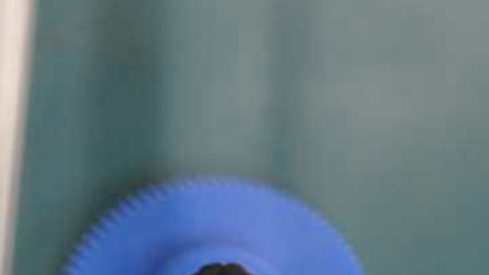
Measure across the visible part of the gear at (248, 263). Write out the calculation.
Actual span: about 11.6 cm
Edges: (67, 264), (358, 263)
Span in the image = sqrt((358 - 67)^2 + (264 - 263)^2) = 291 px
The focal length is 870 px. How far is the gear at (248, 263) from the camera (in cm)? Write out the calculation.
Depth = focal length * actual span / span in the image = 870 * 11.6 / 291 = 34.7 cm
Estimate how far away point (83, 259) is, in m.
0.338
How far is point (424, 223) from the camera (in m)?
0.372
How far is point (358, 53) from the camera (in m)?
0.408
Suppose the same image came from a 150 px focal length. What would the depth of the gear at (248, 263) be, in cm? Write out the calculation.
Depth = focal length * actual span / span in the image = 150 * 11.6 / 291 = 6.0 cm
